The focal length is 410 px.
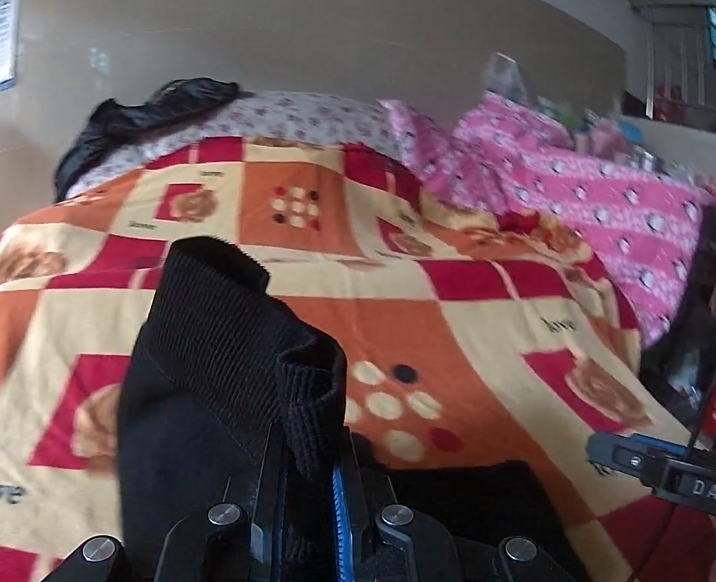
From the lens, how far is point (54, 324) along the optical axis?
0.362 m

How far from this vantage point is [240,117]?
3.503 feet

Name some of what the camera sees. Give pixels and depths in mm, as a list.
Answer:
- pink patterned quilt (607, 202): 946 mm

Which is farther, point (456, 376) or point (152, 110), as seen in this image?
point (152, 110)

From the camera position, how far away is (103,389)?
311 millimetres

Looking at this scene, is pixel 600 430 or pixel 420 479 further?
pixel 600 430

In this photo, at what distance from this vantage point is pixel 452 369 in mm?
429

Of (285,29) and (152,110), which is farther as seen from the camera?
(285,29)

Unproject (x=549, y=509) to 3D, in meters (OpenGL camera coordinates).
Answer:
(0.139, -0.144, -0.228)

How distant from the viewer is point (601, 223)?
38.10 inches

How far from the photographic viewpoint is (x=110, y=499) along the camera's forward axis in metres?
0.207

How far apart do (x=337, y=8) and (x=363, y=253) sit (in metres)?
1.096

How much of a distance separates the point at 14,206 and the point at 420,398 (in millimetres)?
1609

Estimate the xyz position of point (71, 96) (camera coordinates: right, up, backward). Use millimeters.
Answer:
(-996, 762, -1079)

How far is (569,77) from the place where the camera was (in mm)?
1593

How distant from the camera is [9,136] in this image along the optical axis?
3.382 feet

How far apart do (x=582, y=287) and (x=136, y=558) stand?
0.791m

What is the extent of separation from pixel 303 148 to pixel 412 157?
0.336 metres
